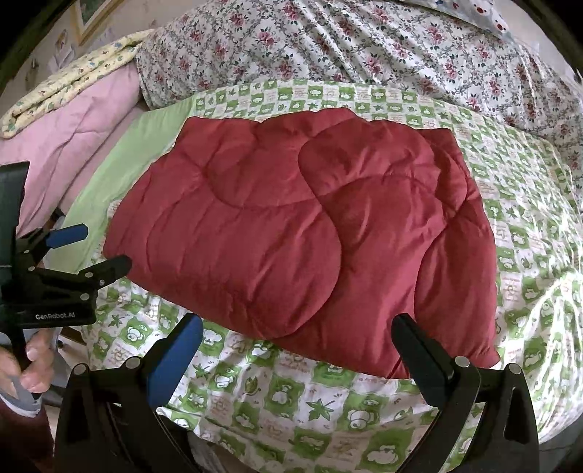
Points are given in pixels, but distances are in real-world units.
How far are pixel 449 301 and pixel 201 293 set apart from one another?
200 mm

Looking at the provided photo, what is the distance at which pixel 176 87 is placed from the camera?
20.98 inches

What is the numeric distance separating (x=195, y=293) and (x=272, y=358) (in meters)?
0.10

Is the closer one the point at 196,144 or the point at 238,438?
the point at 238,438

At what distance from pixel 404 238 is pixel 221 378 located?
24.2 cm

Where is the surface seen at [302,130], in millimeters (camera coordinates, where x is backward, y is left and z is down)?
(-252, -9, -148)

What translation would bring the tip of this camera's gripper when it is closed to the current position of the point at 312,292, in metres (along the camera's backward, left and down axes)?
(-0.025, -0.010, -0.006)

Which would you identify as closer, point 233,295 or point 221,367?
point 233,295

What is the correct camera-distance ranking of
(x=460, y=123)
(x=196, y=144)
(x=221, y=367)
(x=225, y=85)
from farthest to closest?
(x=225, y=85)
(x=460, y=123)
(x=196, y=144)
(x=221, y=367)

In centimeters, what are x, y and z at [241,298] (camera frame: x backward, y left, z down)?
(-16.6, 4.2, 3.8)

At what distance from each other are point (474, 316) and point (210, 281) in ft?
0.69

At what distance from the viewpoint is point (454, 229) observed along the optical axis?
163mm

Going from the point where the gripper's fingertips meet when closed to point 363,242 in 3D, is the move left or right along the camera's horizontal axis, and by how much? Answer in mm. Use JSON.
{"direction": "right", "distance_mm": 49}

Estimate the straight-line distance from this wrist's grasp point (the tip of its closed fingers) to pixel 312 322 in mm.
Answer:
29

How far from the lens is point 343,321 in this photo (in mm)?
144

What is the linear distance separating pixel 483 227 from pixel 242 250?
21.8cm

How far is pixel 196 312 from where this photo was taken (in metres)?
0.20

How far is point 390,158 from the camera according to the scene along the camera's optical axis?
200mm

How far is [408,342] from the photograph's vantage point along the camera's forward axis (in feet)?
0.28

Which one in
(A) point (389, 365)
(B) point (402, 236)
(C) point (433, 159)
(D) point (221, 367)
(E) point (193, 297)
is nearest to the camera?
(A) point (389, 365)

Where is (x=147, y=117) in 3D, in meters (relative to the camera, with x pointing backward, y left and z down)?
(-0.604, 0.562, -0.500)

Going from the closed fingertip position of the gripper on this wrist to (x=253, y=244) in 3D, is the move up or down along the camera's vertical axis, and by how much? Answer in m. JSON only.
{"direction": "up", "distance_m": 0.040}

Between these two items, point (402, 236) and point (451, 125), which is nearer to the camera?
point (402, 236)

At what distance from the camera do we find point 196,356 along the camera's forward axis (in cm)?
23.7

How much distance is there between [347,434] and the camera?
0.15 metres

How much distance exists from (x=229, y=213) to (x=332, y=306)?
11.9 centimetres

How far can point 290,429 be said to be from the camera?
171 mm
